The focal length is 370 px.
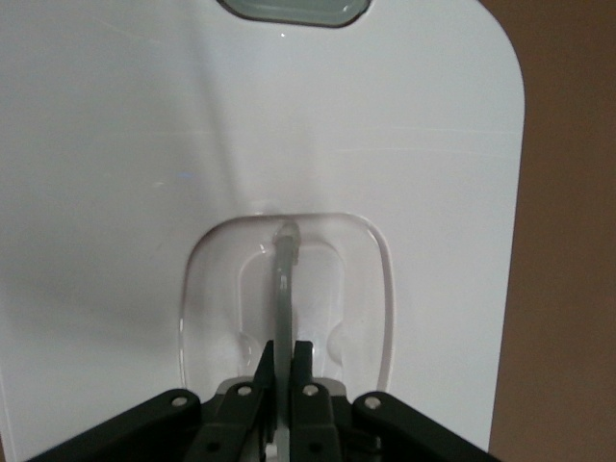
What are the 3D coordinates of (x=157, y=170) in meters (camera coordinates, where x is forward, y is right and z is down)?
(0.204, -0.084, -0.035)

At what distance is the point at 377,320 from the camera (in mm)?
184

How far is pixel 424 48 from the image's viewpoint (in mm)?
241

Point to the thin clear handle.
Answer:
(286, 279)

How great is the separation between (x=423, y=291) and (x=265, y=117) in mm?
169

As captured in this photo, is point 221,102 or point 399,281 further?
point 221,102

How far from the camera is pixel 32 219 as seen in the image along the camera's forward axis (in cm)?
17.4

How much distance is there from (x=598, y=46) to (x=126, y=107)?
414mm

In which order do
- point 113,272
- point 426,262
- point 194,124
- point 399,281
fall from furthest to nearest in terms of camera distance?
point 426,262
point 194,124
point 399,281
point 113,272

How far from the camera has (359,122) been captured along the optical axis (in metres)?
0.24

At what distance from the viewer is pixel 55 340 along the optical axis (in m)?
0.19

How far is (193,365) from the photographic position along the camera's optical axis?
0.520ft

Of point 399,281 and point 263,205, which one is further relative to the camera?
point 399,281

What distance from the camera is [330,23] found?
220 millimetres

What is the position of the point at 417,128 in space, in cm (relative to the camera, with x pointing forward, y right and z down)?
(25.1, 7.2, -7.2)

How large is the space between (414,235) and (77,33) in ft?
0.74

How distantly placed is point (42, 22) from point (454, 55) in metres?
0.24

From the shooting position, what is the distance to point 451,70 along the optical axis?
0.26 meters
